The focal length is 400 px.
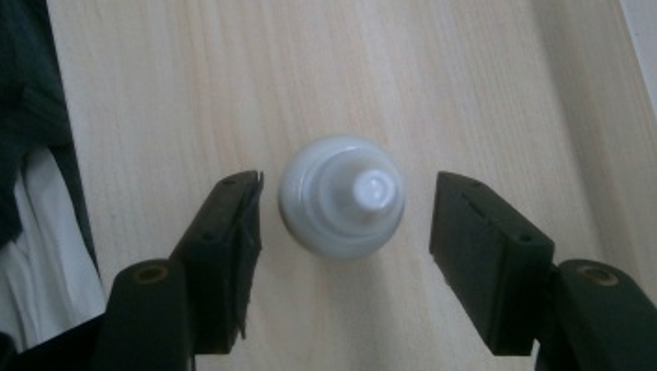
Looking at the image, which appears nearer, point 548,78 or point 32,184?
point 548,78

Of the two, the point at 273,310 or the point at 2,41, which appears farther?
the point at 2,41

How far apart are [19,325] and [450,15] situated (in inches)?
10.08

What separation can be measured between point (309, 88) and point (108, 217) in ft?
0.281

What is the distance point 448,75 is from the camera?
0.152 meters

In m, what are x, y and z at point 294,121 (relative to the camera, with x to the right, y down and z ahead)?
(-0.013, -0.023, 0.147)

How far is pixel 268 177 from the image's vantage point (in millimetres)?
145

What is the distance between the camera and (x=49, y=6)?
14.1cm

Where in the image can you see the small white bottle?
[342,197]

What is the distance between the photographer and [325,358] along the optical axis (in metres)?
0.146

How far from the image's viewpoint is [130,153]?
0.141m

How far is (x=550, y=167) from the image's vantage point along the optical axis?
15.5 cm

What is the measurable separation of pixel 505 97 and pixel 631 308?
10.8cm

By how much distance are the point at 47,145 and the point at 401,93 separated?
0.197 m

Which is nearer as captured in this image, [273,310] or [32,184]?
[273,310]

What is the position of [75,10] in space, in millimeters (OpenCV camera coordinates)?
(-93, -64, 140)

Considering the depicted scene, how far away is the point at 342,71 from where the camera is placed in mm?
149

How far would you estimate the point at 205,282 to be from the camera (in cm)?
7.1
